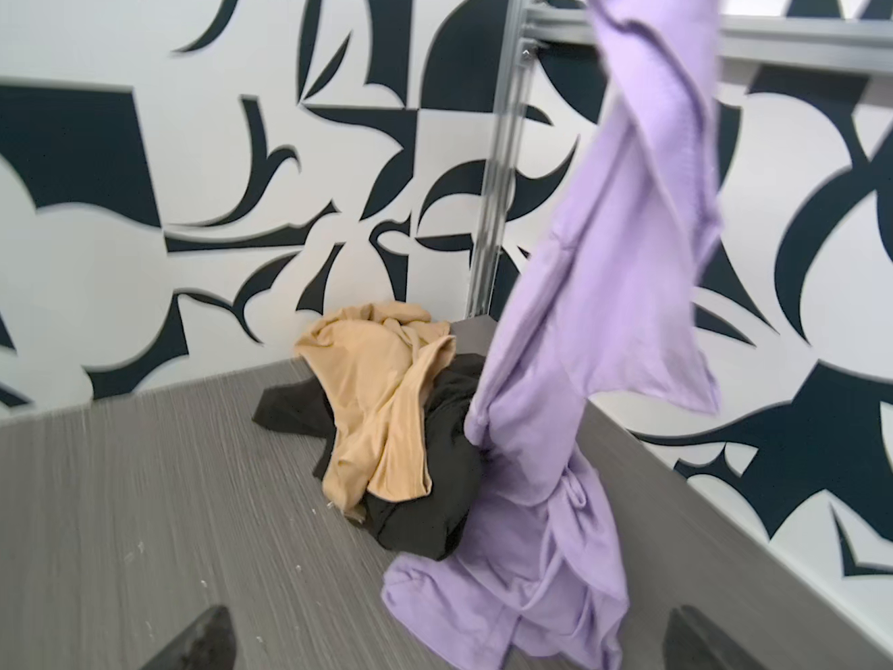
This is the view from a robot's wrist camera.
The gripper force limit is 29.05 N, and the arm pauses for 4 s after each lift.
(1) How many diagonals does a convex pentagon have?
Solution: A convex pentagon has five diagonals.
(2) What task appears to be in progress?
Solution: Picking up or sorting clothing.
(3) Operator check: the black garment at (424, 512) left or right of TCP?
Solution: To grasp the black garment at (424, 512), the jaws have to slide left.
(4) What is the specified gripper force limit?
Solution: 29.05 N.
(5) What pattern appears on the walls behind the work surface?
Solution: The walls bear an abstract pattern of dark, curved and angular shapes on a white background.
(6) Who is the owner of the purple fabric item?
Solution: The photo does not show who owns it, so I cannot tell.
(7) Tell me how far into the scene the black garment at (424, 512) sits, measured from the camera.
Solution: The black garment at (424, 512) is at a depth of 13.6 inches.
